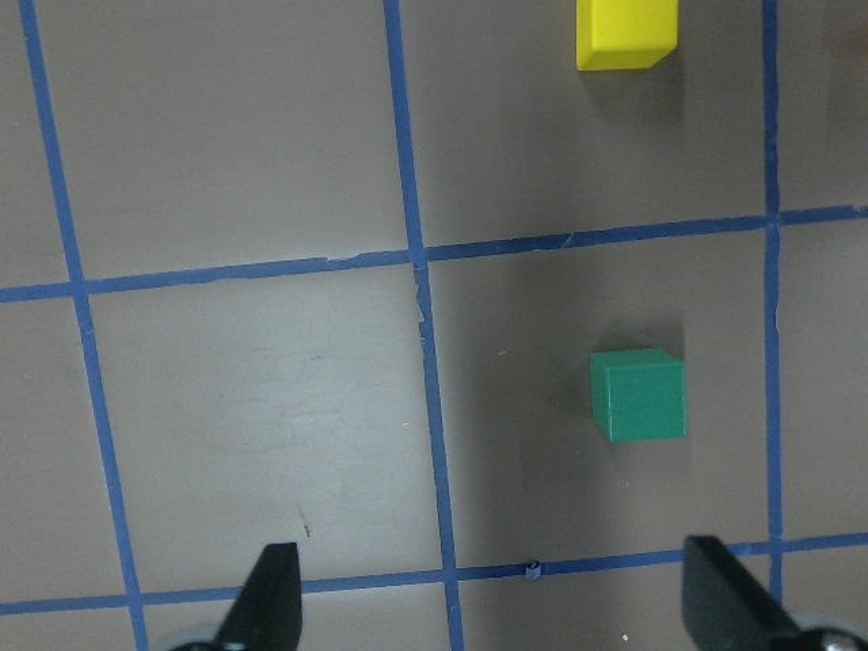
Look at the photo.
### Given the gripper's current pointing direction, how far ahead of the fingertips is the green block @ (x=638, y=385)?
Measured along the approach axis, the fingertips are short of the green block @ (x=638, y=385) by 23.6 cm.

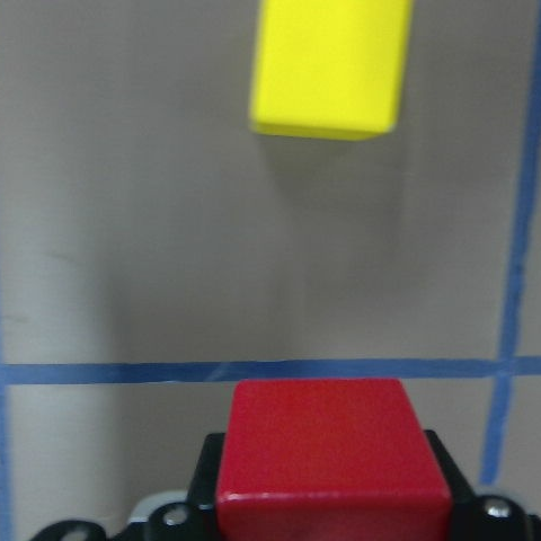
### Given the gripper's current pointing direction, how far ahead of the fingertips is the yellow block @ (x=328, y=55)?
Measured along the approach axis, the fingertips are short of the yellow block @ (x=328, y=55) by 3.4 cm.

